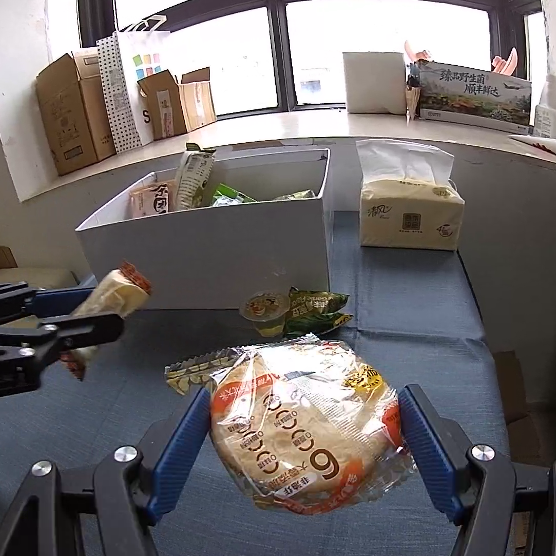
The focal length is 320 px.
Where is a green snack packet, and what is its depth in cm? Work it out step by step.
Location: (314, 312)
Edges: (288, 311), (351, 318)
Apparent span = √((351 − 288)² + (318 − 311)²) = 63 px
True span ≈ 5.8 cm
Depth = focal length × true span / apparent span = 320 × 5.8 / 63 = 29.5 cm
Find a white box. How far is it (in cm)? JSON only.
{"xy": [206, 256], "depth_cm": 29.7}
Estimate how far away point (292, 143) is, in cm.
46.4
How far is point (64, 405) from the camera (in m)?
0.248
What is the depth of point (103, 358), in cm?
29.7
